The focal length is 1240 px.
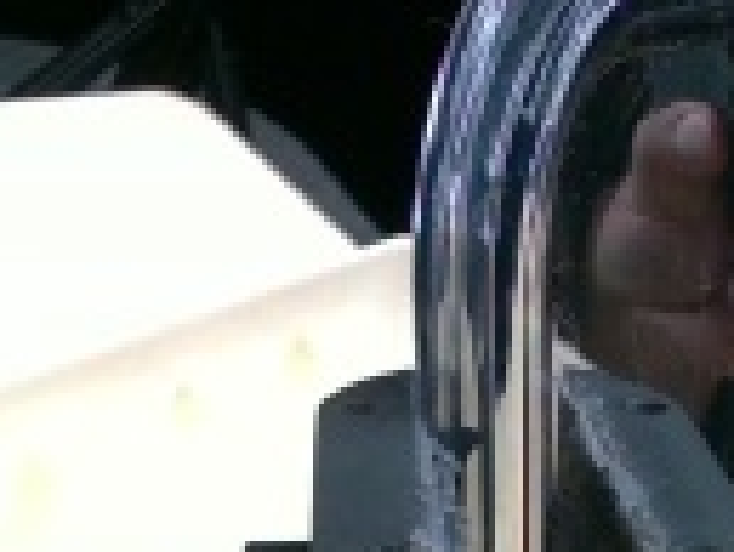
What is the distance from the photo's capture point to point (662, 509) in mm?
83

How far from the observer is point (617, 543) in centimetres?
8.2

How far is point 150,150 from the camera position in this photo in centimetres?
53.2

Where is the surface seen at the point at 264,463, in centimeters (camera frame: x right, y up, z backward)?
(-3.1, -5.8, -37.3)

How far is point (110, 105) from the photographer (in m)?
0.55

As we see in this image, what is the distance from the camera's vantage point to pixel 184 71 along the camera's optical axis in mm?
1521

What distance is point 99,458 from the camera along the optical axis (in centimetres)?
31.5

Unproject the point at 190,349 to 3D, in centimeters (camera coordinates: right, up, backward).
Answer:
(-4.7, -2.0, -33.2)

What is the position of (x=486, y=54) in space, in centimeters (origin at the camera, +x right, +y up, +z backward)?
(0.9, 1.7, -9.6)

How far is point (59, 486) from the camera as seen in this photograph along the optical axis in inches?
12.06

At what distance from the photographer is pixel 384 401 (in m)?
0.10

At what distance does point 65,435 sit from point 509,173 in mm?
231

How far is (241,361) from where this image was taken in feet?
1.16
